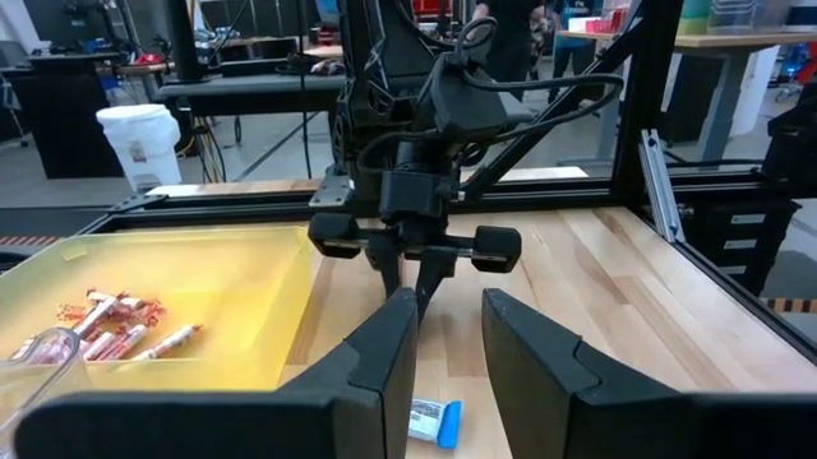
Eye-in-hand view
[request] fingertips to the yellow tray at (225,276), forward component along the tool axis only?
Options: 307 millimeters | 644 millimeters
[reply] 307 millimeters
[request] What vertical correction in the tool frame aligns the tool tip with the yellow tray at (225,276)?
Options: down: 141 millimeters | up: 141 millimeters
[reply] down: 141 millimeters
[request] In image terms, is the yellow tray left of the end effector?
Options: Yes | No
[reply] Yes
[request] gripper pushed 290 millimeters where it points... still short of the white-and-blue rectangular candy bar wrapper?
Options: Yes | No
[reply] No
